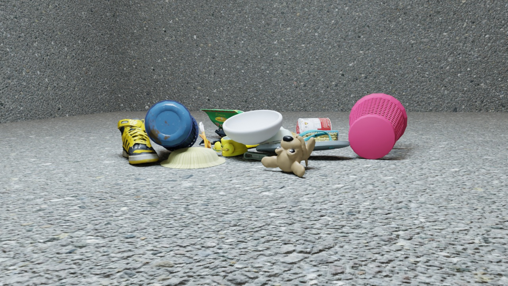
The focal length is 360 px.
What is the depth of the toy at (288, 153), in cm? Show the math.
Edges: (261, 159), (304, 172)
Physical span across the view: about 11.3 cm
Span in the image = sqrt((304 - 261)^2 + (172 - 159)^2) = 45 px
Depth = focal length * physical span / span in the image = 360 * 11.3 / 45 = 90.4 cm
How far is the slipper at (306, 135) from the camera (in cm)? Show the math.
Edges: (256, 146), (349, 143)
Physical span across the view: about 27.1 cm
Span in the image = sqrt((349 - 256)^2 + (146 - 143)^2) = 93 px
Depth = focal length * physical span / span in the image = 360 * 27.1 / 93 = 104.9 cm
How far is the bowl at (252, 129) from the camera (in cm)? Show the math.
Edges: (222, 129), (282, 122)
Physical span across the view: about 17.5 cm
Span in the image = sqrt((282 - 222)^2 + (129 - 122)^2) = 60 px
Depth = focal length * physical span / span in the image = 360 * 17.5 / 60 = 105.0 cm
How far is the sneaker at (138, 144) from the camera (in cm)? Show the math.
Edges: (133, 119), (142, 163)
Physical span across the view: about 13.4 cm
Span in the image = sqrt((142 - 133)^2 + (163 - 119)^2) = 45 px
Depth = focal length * physical span / span in the image = 360 * 13.4 / 45 = 107.2 cm
